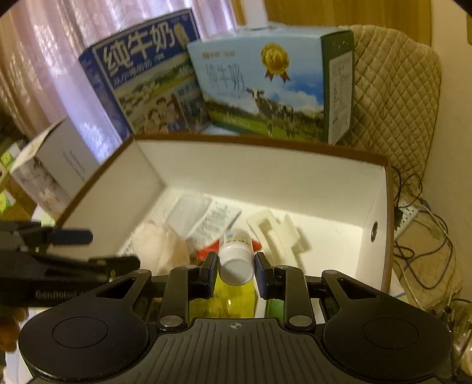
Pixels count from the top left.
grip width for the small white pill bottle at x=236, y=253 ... 0.021 metres
